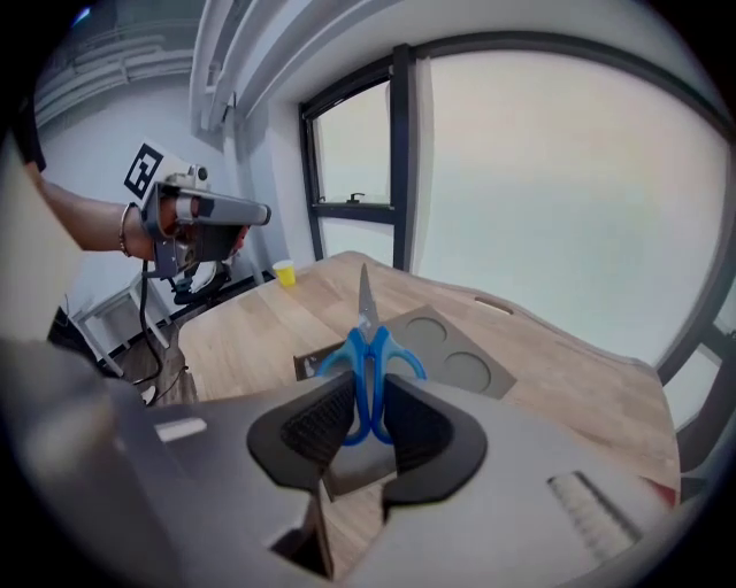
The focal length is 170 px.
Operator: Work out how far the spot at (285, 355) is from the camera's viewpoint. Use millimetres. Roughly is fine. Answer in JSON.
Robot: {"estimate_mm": 335}
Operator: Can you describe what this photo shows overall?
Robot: A wide, rounded view looks past a gripper's dark fingertips at a light wooden table beside large frosted windows. The table holds a grey tray with round recesses and a yellow cup, and blue-handled scissors are in front of the fingertips. On the left, a person's arm is holding another device with a black-and-white marker on it.
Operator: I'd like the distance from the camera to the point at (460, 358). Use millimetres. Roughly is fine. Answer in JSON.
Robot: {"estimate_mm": 276}
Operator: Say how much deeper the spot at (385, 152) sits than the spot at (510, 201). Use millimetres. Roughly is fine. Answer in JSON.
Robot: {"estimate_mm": 257}
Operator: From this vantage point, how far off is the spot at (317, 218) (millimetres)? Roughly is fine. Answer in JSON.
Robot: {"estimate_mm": 1435}
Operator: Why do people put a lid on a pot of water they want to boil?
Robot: To trap heat so it boils faster
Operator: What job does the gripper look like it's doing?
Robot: Picking up or placing the scissors
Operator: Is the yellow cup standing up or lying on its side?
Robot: Standing upright
